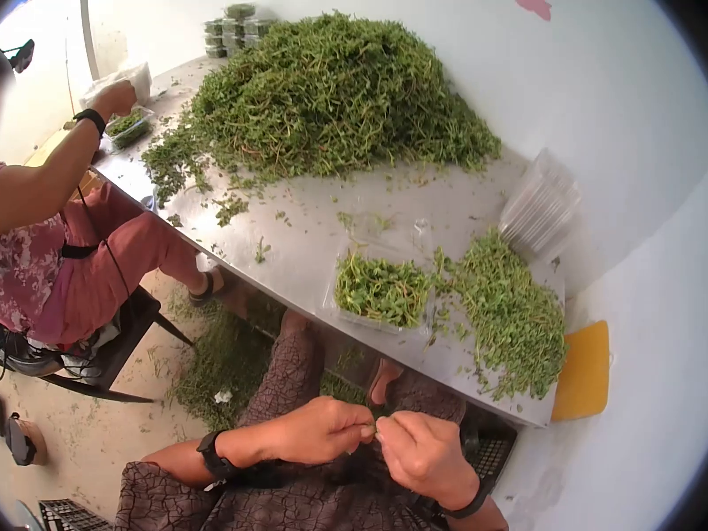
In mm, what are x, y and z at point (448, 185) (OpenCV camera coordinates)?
(200, -166, 531)

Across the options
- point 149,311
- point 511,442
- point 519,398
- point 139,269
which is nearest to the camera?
point 519,398

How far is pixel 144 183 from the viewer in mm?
372

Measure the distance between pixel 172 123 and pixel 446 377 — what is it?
76.2cm

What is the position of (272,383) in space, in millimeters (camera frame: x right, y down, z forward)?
(-141, 207, 430)

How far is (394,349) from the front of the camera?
0.334 m

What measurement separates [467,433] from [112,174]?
136.0 cm

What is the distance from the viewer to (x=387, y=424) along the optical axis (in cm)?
24.1

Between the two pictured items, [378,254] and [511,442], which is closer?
[378,254]

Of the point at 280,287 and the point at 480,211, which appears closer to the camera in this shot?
the point at 280,287

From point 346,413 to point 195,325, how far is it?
3.262ft

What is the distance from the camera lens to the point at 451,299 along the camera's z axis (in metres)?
0.393

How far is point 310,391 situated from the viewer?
457 mm

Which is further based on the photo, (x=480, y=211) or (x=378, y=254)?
(x=480, y=211)

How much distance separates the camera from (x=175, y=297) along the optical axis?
1013 mm

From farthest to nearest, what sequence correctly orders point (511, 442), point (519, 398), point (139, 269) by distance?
point (511, 442), point (139, 269), point (519, 398)

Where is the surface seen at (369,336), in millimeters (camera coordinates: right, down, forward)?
(20, 90, 338)

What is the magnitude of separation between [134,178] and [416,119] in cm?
61.0

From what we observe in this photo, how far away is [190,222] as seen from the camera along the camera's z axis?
0.358 meters

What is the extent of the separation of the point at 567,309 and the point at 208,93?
1.522 metres

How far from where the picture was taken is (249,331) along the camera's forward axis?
90.3 centimetres

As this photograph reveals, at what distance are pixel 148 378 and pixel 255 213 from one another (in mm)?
980

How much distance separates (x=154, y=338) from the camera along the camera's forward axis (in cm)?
88.1
